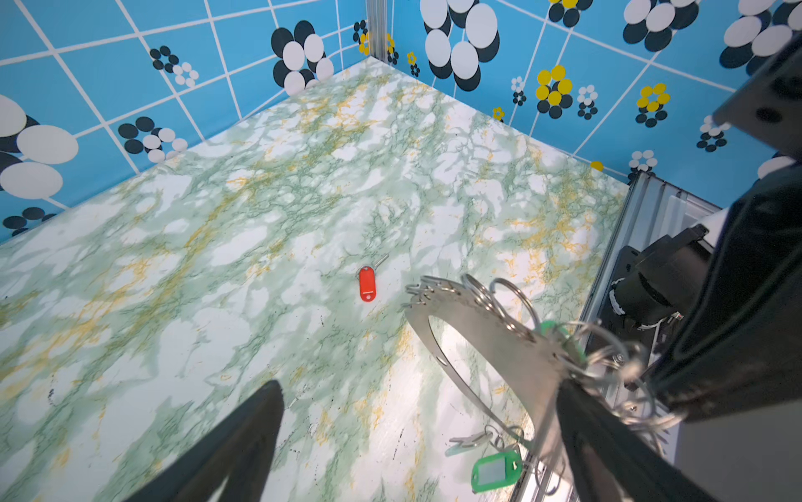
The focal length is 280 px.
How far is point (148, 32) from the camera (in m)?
0.435
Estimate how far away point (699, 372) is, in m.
0.082
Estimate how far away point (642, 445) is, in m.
0.067
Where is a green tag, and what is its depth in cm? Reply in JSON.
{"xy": [497, 469], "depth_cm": 29.7}
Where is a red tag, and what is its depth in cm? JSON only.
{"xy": [366, 272], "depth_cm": 40.4}
